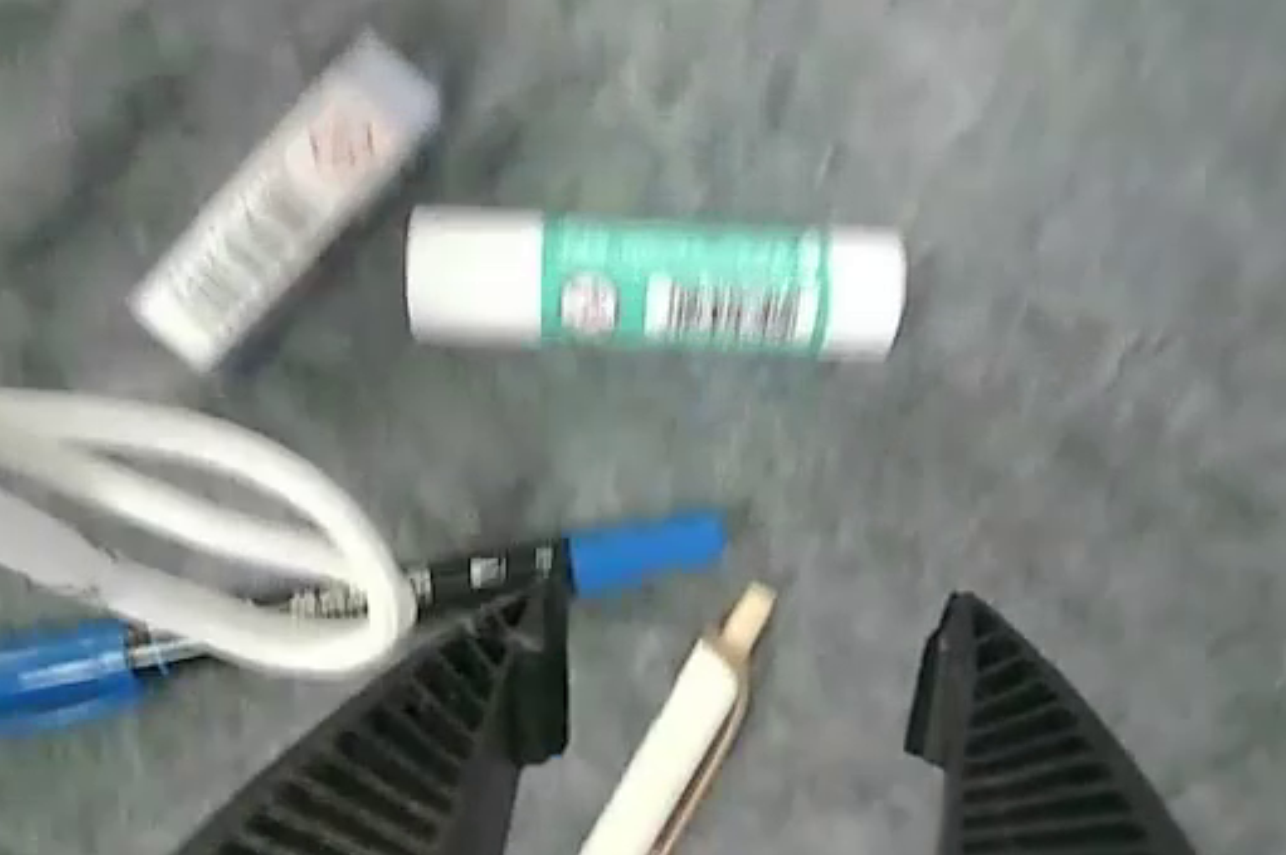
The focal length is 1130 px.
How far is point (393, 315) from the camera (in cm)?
20.6
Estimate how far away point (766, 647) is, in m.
0.206
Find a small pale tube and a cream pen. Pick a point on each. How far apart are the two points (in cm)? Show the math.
Small pale tube: at (283, 202), depth ≈ 19.3 cm
Cream pen: at (627, 828), depth ≈ 19.6 cm
Offset across the image ≈ 12.2 cm
Depth offset = 19.6 - 19.3 = 0.3 cm
Total distance = sqrt(offset across the image^2 + depth offset^2) = sqrt(12.2^2 + 0.3^2) = 12.2 cm
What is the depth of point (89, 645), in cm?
19.5
